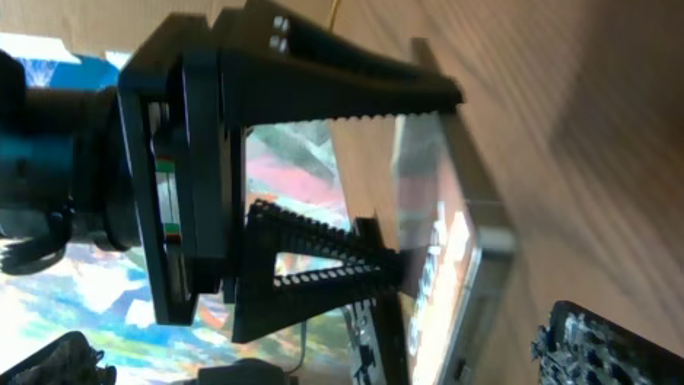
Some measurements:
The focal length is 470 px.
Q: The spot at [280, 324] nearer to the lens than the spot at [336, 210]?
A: Yep
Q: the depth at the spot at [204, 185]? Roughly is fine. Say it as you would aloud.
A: Thirteen centimetres
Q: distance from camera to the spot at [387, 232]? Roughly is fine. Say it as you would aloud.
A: Forty-six centimetres
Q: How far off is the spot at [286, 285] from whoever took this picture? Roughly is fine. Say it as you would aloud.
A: Nineteen centimetres
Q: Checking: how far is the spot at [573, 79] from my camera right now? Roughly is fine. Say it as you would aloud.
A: Twenty-six centimetres
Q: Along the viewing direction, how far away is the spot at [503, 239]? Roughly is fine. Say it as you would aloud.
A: Ten centimetres
